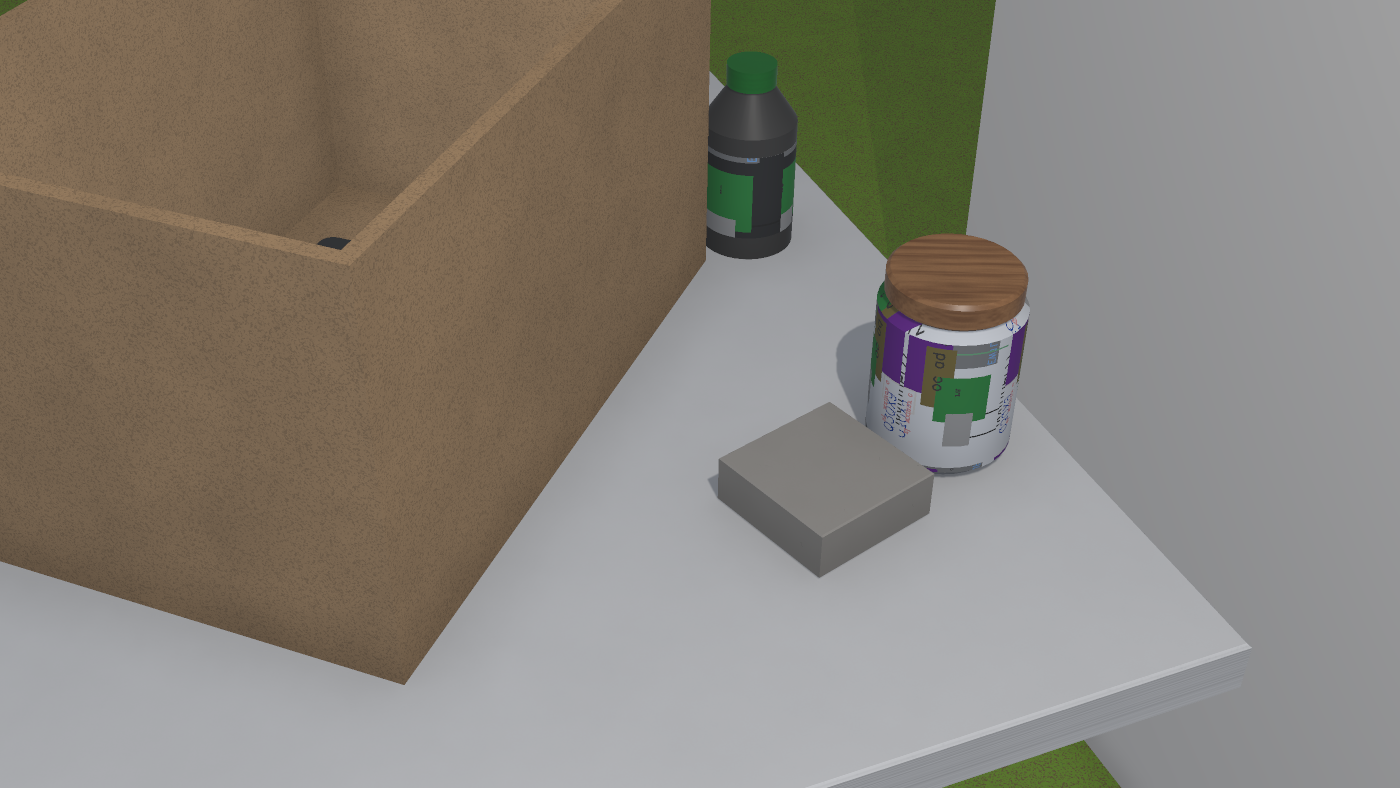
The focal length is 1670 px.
<question>How far away from the viewer does the spot at pixel [470, 20] sit? Answer in inches.</question>
<answer>About 38.6 inches from the camera.</answer>
<question>Where along the depth axis is the jar seen at [948, 350], counting from the camera? Answer in inches.</question>
<answer>Roughly 31.9 inches from the viewpoint.</answer>
<question>How far into the scene is the bottle seen at [750, 161], counting from the camera? Answer in inches.</question>
<answer>It's about 38.9 inches away.</answer>
<question>The box seen at [824, 488] or the spot at pixel [802, 309], farther from camera?</question>
<answer>the spot at pixel [802, 309]</answer>
<question>How much extra distance from the camera does the spot at pixel [939, 338] have compared with the spot at pixel [208, 361]? Answer in inches.</question>
<answer>Roughly 5.7 inches farther from the camera.</answer>
<question>Quick one: depth of the spot at pixel [239, 606]? Answer in inches.</question>
<answer>Roughly 29.6 inches.</answer>
<question>Camera-wise, the spot at pixel [825, 471] or the spot at pixel [1287, 217], which is closer?</question>
<answer>That would be the spot at pixel [825, 471].</answer>
<question>How far off is the jar seen at [948, 350] from the bottle seen at [750, 161]? Answer in inches.</question>
<answer>That's roughly 9.1 inches.</answer>
